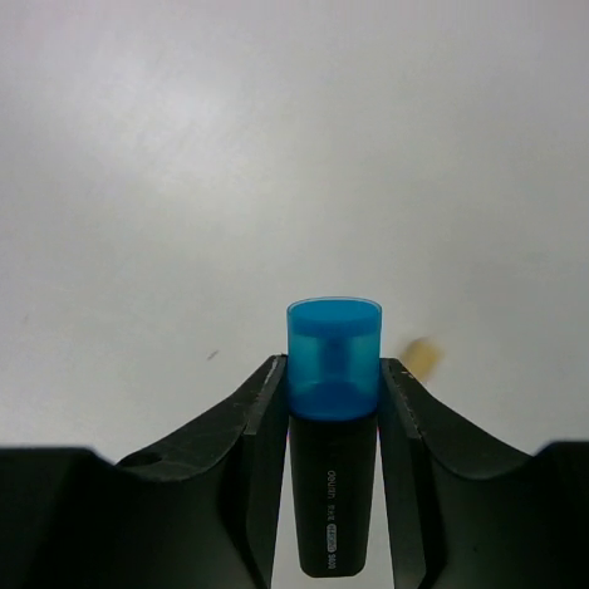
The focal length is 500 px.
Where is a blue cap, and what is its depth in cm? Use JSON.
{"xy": [334, 332], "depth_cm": 13.0}
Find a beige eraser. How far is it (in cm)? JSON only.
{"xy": [421, 354], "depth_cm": 26.8}
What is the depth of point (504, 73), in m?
0.30
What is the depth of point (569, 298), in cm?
30.1
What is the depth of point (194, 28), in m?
0.27
